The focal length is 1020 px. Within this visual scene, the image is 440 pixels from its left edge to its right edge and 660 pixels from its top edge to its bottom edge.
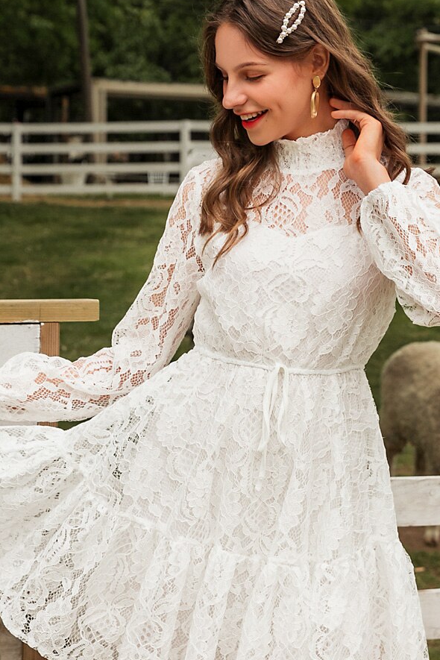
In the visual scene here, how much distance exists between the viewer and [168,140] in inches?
1083

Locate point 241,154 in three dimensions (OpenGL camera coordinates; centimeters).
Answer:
(4, 36, -213)

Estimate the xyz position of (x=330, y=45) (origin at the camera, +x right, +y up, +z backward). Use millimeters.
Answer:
(216, 555, -2005)

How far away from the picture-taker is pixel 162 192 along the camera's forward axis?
14041 millimetres

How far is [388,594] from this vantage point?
6.61 ft

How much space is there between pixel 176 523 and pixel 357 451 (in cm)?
39

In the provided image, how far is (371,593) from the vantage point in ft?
6.55

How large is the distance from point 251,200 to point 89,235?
30.5 feet

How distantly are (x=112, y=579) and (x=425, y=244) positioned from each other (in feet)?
2.95

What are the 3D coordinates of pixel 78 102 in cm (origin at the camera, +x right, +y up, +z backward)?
(-331, 532, -2393)

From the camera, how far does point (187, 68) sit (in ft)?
90.1

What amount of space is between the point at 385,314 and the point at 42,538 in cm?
86

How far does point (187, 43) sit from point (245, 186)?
25023 mm

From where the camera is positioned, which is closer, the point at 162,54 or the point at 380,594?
the point at 380,594

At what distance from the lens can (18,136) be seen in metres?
13.8

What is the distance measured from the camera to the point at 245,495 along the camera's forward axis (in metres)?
1.97

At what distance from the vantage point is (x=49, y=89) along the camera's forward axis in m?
22.3

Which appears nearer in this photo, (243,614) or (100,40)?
(243,614)

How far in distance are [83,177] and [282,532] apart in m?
14.9

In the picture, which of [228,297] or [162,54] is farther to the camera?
[162,54]

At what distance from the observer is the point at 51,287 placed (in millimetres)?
9308
